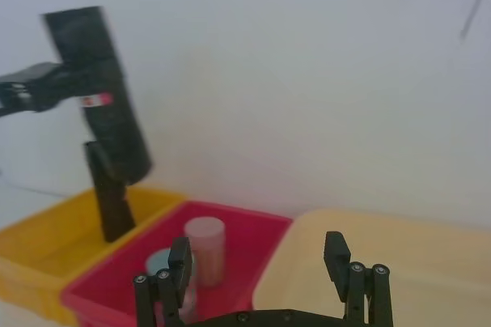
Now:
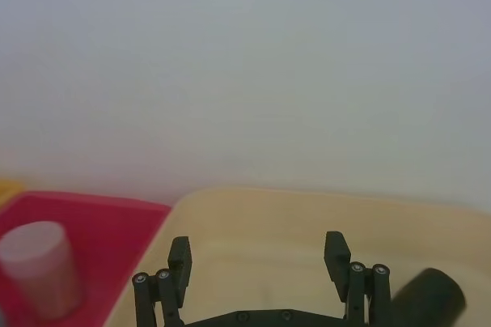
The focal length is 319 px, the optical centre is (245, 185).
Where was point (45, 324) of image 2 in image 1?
[201, 290]
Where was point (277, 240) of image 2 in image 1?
[372, 258]
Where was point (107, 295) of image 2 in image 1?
[240, 279]
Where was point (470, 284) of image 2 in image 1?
out of view
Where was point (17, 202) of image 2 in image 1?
[183, 207]
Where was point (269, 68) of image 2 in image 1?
[375, 122]
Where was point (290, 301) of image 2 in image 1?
hidden
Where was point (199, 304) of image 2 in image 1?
[309, 295]
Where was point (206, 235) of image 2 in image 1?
[314, 247]
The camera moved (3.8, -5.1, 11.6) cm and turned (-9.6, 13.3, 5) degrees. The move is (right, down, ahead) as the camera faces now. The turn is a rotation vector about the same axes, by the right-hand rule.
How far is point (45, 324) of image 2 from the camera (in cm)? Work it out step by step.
Match in image 1: (201, 290)
Lens distortion: small
Corrected for the turn = (201, 290) rotated by (9.6, -13.3, -5) degrees = (133, 244)
Parallax in x = 133 - 45 = 88 px
Pixels from centre = 133 - 245 = -112 px
Depth = (focal length · move right - pixels from centre · move ahead) / parallax = (319 · 3.8 - (-112) · 11.6) / 88 = (1212.2 - (-1299.2)) / 88 = 2511.4 / 88 = 28.5 cm
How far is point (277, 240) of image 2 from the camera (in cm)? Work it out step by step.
Match in image 1: (372, 258)
Lens distortion: small
Corrected for the turn = (372, 258) rotated by (9.6, -13.3, -5) degrees = (293, 193)
Parallax in y = 193 - 240 = -47 px
Pixels from centre = 193 - 185 = 8 px
Depth = (focal length · move down - pixels from centre · move ahead) / parallax = (319 · (-5.1) - 8 · 11.6) / (-47) = (-1626.9 - 92.8) / (-47) = -1719.7 / (-47) = 36.6 cm
